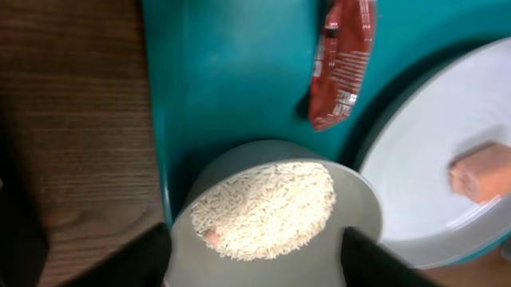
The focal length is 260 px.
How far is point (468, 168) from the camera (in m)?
0.187
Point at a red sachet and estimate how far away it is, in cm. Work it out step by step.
Pixel: (345, 45)
Opposite edges: (314, 57), (364, 70)
Apparent size = √((364 − 314)² + (70 − 57)²) = 52 px
True size ≈ 2.7 cm
Distance from the camera = focal length × true size ÷ apparent size = 260 × 2.7 ÷ 52 = 13.5 cm
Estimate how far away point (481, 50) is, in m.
0.148
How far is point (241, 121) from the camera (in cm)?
15.0
